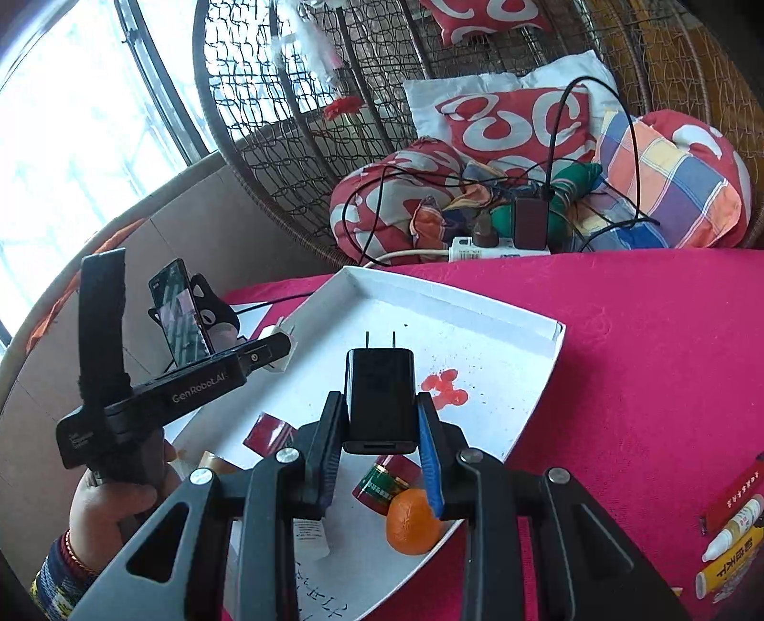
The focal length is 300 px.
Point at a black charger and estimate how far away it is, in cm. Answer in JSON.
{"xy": [379, 399], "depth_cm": 11.2}
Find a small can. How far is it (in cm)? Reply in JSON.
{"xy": [382, 484], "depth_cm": 16.0}
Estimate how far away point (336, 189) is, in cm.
44.1
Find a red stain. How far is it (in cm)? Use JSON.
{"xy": [443, 384], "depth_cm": 22.7}
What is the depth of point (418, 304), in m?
0.286
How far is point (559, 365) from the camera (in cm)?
19.4
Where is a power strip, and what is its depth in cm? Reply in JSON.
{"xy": [499, 251], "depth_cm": 31.7}
